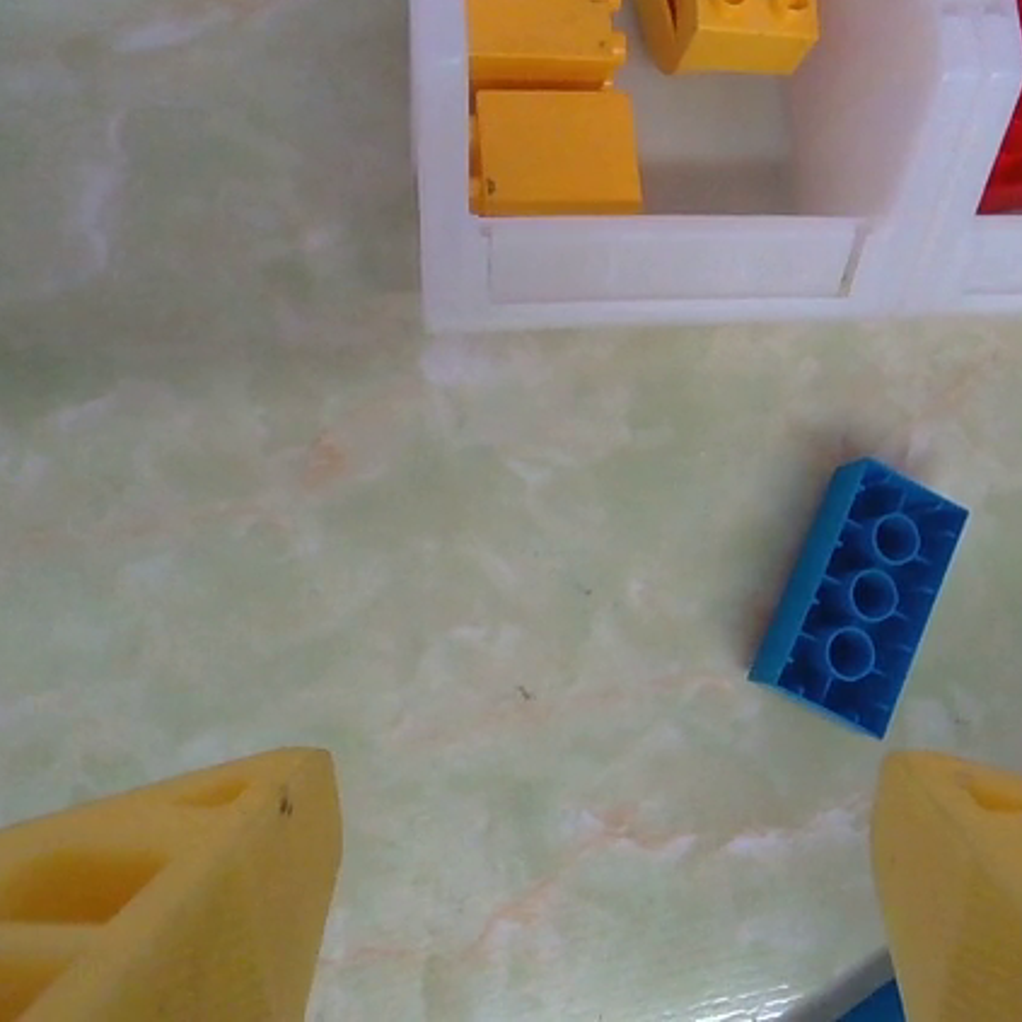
Would a gripper moving from the orange lego at (x=542, y=1) to the blue lego at (x=839, y=648) need to go rightward in the frame? Yes.
Hit the blue lego at (x=839, y=648) sideways toward the farthest side edge of the frame. Which way is that, left or right? Left.
